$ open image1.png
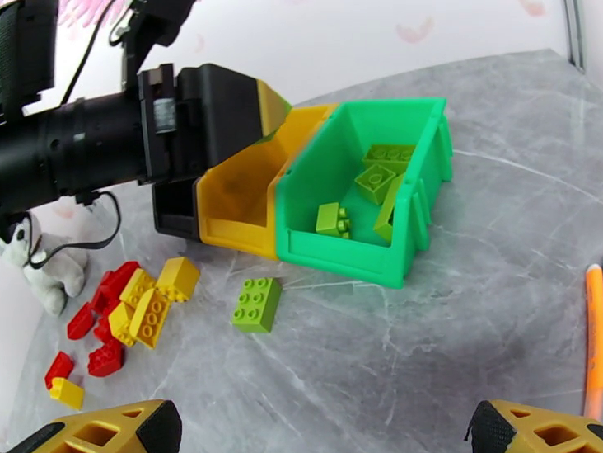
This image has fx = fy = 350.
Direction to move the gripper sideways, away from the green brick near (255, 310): right.
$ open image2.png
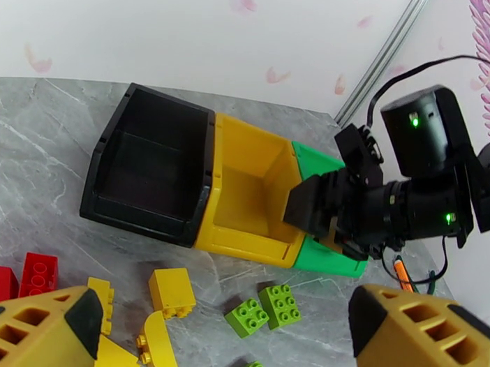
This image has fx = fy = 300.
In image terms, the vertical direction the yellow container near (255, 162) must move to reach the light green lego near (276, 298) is down.
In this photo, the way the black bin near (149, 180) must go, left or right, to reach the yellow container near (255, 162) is right.
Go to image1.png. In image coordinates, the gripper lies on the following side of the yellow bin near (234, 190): right.
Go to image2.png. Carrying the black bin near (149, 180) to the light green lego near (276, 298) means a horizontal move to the right in the frame.
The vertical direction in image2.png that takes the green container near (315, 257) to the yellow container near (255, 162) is up.
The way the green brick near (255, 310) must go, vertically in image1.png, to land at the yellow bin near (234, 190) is up.
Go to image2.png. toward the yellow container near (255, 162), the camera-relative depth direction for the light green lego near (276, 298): farther
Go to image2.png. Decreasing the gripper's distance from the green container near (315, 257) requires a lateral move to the right.
